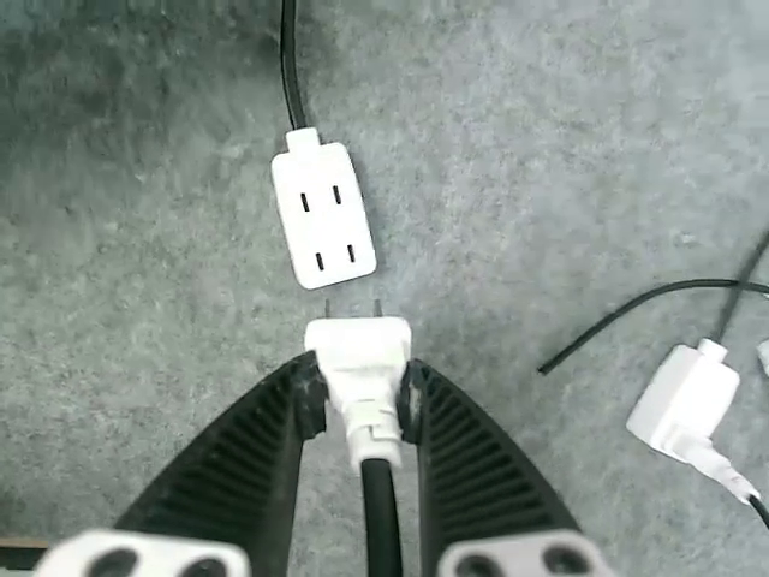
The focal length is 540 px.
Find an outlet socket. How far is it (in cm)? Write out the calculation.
Location: (322, 216)
Edges: (301, 128), (339, 281)
Span in the image = √((339 - 301)² + (281 - 128)²) = 158 px
Real span ≈ 5.7 cm
Depth = focal length · real span / span in the image = 540 · 5.7 / 158 = 19.5 cm
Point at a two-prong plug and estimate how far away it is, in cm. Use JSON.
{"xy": [357, 349], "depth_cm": 12.7}
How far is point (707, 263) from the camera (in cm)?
25.8
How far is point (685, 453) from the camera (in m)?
0.236
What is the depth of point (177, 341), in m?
0.209
